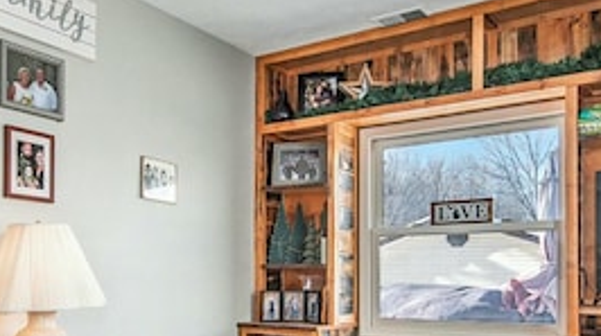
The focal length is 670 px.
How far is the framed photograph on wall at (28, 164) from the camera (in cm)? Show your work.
Edge pixels: (28, 128), (28, 201)
Real size ≈ 31.4 cm
Size in pixels = 201 - 128 = 73 px
Distance = focal length × real size / size in pixels = 670 × 31.4 / 73 = 288.2 cm
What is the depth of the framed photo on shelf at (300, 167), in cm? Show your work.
Edge pixels: (269, 164), (326, 164)
Real size ≈ 35.8 cm
Size in pixels = 326 - 269 = 57 px
Distance = focal length × real size / size in pixels = 670 × 35.8 / 57 = 420.8 cm
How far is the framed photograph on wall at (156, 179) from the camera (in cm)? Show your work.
Edge pixels: (159, 158), (159, 202)
Real size ≈ 23.7 cm
Size in pixels = 202 - 158 = 44 px
Distance = focal length × real size / size in pixels = 670 × 23.7 / 44 = 360.9 cm
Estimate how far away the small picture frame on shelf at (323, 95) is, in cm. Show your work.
Edge pixels: (297, 95), (342, 95)
Real size ≈ 27.5 cm
Size in pixels = 342 - 297 = 45 px
Distance = focal length × real size / size in pixels = 670 × 27.5 / 45 = 409.4 cm
